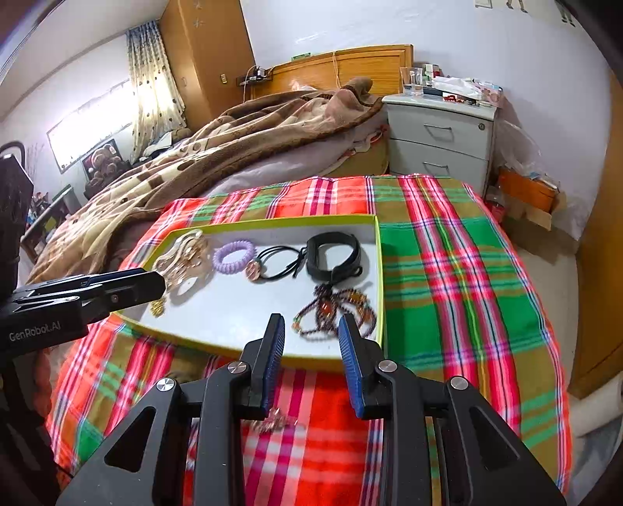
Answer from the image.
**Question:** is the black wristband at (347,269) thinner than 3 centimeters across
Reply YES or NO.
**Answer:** NO

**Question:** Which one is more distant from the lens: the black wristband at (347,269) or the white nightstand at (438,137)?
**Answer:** The white nightstand

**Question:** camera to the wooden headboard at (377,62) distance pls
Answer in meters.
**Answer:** Approximately 0.876 meters

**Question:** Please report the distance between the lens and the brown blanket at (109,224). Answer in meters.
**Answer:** Approximately 0.593 meters

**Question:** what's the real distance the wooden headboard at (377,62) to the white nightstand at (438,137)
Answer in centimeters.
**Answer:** Approximately 65.6 centimeters

